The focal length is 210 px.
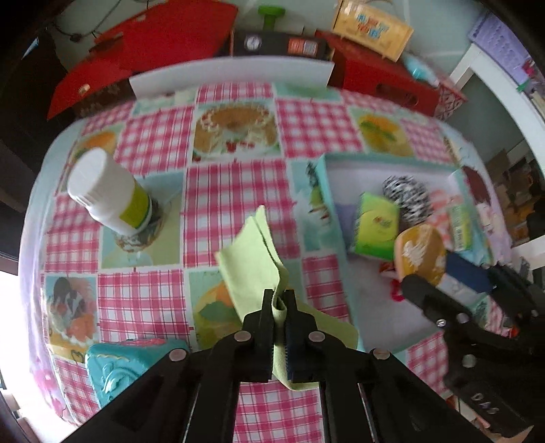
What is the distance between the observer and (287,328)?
0.09 metres

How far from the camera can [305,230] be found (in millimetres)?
237

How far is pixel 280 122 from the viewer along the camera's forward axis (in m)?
0.28

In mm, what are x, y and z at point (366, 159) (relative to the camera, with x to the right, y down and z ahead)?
(128, -114, 262)

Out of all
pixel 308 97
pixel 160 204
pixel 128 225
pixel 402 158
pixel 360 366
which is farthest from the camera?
pixel 308 97

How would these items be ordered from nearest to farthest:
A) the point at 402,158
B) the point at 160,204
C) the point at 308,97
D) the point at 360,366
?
1. the point at 360,366
2. the point at 160,204
3. the point at 402,158
4. the point at 308,97

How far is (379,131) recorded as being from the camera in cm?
30.0

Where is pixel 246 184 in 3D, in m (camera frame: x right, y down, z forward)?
(-0.035, -0.066, 0.245)

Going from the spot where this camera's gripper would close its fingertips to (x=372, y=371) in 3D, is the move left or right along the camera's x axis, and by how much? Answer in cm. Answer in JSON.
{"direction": "right", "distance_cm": 3.6}

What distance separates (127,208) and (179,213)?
65 mm

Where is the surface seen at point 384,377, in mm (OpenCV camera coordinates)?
(37, 47, 53)

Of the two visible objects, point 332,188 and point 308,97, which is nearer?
point 332,188

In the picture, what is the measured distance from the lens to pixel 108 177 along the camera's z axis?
136mm

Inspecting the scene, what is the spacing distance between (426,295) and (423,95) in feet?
2.03

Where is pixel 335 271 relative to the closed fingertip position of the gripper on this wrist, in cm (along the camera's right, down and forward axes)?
(6.7, 0.1, 9.6)

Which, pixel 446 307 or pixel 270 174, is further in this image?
pixel 270 174

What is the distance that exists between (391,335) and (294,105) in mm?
363

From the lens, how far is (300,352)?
2.95 inches

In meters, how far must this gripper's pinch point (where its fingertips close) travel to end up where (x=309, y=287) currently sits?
0.10

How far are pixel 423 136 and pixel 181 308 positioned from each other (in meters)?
0.52

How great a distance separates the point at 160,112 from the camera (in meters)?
0.26

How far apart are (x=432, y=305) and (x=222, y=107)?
35.2cm

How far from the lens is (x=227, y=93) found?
28.4cm

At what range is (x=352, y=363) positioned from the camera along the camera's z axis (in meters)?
0.06

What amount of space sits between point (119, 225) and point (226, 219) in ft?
0.41

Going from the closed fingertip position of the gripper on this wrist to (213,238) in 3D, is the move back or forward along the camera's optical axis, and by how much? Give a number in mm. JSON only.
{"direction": "forward", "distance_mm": 93}

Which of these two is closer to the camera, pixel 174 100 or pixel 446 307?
pixel 446 307
